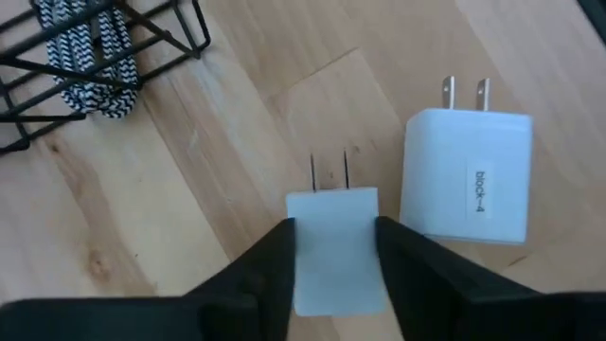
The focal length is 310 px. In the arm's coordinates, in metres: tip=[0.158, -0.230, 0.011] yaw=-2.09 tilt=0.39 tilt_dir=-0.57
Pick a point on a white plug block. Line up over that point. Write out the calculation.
White plug block: pixel (335, 248)
Going straight down, the gripper lands at: (333, 226)
Gap right in the picture ≈ 0.000 m
Gap up in the picture ≈ -0.007 m
Picture right, in the arm's axes = (cos(yaw), sin(yaw)) = (cos(-2.09), sin(-2.09)) = (-0.496, -0.868)
Picture up, in the arm's axes = (-sin(yaw), cos(yaw)) = (0.868, -0.496)
Move = gap right × picture right + gap up × picture up = 0.000 × (-0.496, -0.868) + (-0.007) × (0.868, -0.496) = (-0.006, 0.003) m
Target = tip + move = (0.158, -0.230) + (-0.006, 0.003) = (0.152, -0.227) m
Length of the move = √((-0.006)² + 0.003²) = 0.007 m
Lined up before the move (within 0.02 m)? 0.007 < 0.02, so yes
